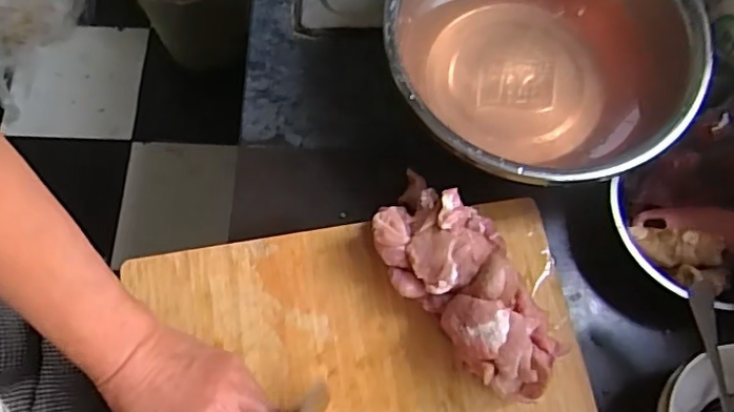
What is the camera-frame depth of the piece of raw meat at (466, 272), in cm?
45.5
